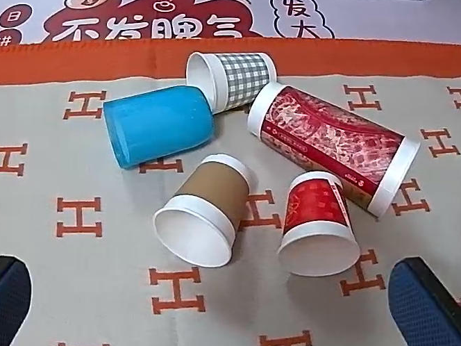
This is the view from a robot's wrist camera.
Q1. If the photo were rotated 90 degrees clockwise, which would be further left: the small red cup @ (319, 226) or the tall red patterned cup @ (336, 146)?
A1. the small red cup

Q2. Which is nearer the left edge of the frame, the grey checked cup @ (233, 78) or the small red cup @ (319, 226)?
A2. the grey checked cup

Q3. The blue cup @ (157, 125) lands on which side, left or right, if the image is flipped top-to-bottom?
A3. left

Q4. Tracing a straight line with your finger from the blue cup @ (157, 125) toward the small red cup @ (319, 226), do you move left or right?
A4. right

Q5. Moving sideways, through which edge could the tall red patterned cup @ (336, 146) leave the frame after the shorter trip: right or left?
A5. right

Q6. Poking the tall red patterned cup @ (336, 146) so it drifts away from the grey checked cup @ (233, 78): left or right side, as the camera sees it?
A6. left

